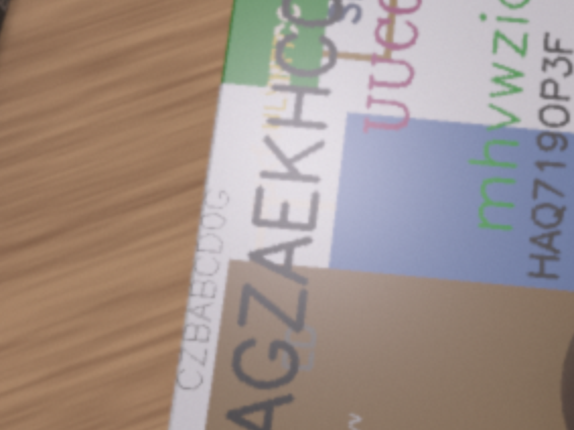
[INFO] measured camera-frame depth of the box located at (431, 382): 193 mm
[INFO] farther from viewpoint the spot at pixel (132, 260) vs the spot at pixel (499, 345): the spot at pixel (132, 260)
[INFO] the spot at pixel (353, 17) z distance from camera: 220 mm
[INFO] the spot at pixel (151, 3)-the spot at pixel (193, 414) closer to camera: the spot at pixel (193, 414)
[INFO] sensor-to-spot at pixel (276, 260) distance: 205 mm
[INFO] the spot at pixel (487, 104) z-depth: 210 mm
